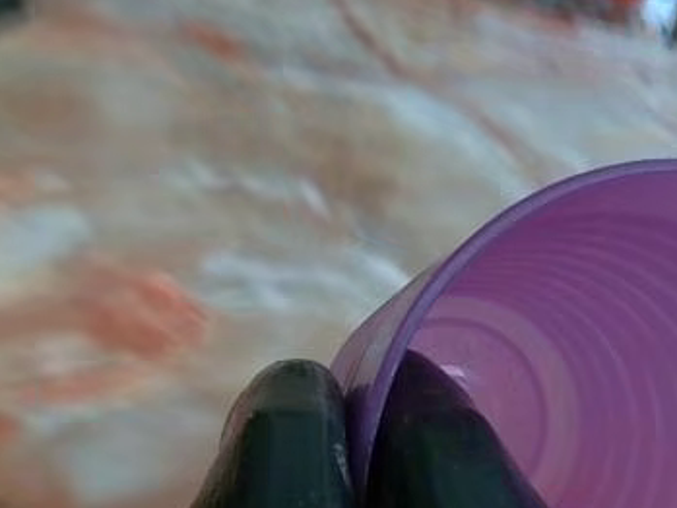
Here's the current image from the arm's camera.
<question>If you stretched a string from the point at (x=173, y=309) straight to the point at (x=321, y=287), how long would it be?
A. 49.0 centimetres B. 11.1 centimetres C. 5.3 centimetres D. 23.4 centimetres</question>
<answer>C</answer>
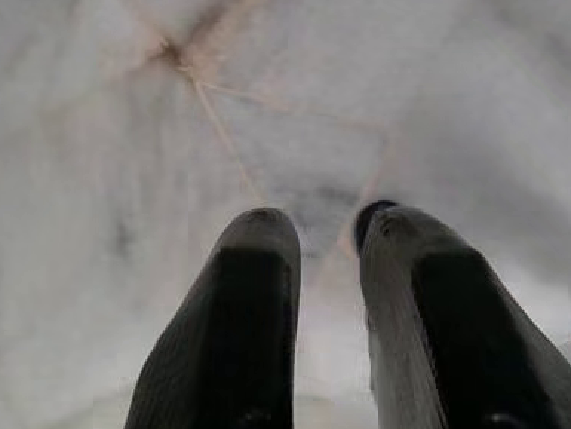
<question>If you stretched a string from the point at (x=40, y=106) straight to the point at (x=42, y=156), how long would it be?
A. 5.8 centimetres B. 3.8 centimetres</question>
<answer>A</answer>
